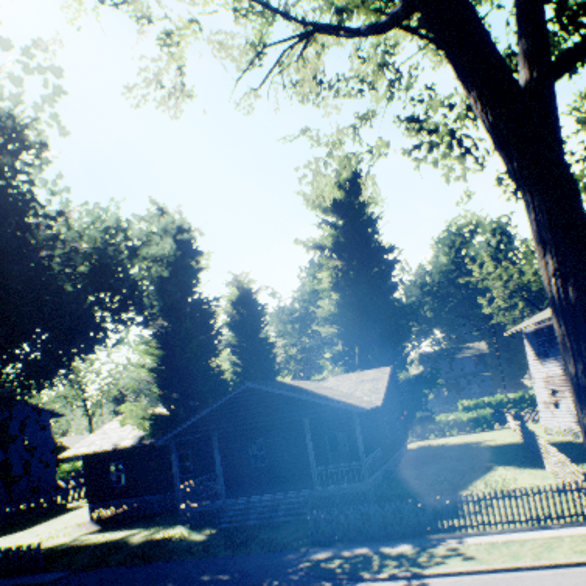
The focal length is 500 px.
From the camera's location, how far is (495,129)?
394cm

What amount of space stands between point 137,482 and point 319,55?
2982cm

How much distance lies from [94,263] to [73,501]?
2431 centimetres

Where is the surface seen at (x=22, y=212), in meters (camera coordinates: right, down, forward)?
(-11.73, -3.35, 23.41)

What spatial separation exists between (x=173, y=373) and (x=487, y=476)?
20.5 m

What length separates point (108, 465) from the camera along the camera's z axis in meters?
32.9

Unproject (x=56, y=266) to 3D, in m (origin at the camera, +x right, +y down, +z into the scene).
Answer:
(-14.52, -1.39, 32.63)

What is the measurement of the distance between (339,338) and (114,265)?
18035 millimetres

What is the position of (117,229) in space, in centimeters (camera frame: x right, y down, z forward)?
(-1013, -350, 3067)

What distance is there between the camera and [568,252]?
3.61m

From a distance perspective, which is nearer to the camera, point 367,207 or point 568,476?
point 568,476

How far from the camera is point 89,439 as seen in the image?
34.9m

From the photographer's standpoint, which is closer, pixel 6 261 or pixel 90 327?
pixel 6 261

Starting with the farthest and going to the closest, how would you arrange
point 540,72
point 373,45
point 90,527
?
point 90,527 > point 373,45 > point 540,72

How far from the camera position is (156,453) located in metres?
31.9

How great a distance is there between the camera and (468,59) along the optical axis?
399cm

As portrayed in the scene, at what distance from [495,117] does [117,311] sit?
30517 mm

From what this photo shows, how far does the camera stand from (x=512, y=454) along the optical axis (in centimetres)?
2885

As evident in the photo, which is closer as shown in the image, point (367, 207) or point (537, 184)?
point (537, 184)

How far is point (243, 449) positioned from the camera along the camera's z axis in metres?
29.9

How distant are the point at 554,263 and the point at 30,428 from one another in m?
51.3

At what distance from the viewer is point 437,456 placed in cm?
3362

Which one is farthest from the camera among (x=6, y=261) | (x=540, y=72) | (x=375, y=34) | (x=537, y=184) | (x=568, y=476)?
(x=6, y=261)
